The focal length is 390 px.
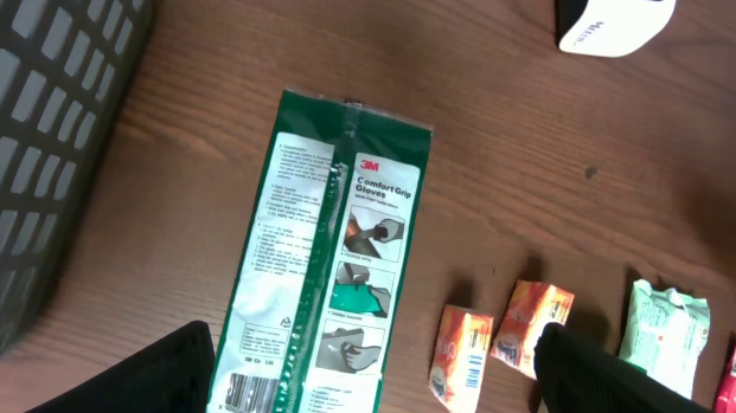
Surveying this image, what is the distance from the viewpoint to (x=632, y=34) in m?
0.366

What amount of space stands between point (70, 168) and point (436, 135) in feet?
0.940

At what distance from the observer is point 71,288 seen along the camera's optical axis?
29.6 cm

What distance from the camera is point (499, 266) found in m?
0.358

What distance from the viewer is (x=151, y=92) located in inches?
12.62

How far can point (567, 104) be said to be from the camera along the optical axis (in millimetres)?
389

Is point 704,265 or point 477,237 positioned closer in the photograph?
point 477,237

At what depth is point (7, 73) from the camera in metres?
0.178

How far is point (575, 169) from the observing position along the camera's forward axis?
1.256ft

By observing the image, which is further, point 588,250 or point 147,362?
point 588,250

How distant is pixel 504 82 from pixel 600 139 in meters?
0.118

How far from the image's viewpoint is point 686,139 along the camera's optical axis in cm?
41.1

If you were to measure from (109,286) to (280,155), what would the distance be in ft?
0.553

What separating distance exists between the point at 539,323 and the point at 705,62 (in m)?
0.373

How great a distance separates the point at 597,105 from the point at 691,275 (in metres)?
0.202

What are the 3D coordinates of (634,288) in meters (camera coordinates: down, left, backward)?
(0.078, -0.255, -0.362)

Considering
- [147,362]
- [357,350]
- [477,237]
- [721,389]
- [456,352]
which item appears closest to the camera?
[147,362]

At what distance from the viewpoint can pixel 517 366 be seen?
30.5 cm

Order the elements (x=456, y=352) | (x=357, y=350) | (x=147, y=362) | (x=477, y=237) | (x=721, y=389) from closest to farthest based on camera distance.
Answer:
(x=147, y=362) → (x=456, y=352) → (x=357, y=350) → (x=477, y=237) → (x=721, y=389)

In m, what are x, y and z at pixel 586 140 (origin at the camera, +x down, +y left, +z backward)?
(-0.068, -0.222, -0.389)

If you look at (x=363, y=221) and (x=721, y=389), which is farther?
(x=721, y=389)

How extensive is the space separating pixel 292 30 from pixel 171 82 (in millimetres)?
114

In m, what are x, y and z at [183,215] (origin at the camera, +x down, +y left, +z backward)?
(0.008, 0.151, -0.315)
